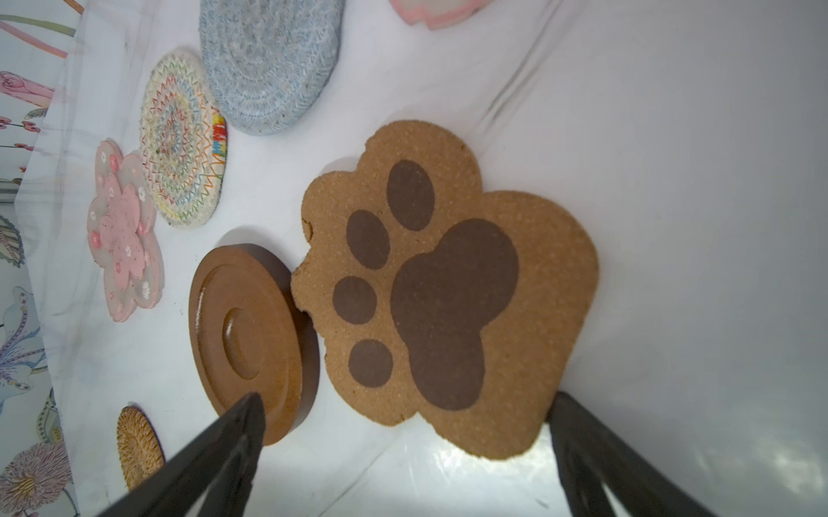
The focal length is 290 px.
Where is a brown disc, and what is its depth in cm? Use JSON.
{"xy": [251, 334], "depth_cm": 16.4}
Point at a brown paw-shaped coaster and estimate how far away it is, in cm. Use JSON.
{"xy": [444, 284], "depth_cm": 10.5}
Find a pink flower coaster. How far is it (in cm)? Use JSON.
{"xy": [122, 209], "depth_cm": 25.6}
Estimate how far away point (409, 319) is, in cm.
11.4
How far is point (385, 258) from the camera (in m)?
0.117
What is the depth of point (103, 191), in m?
0.276
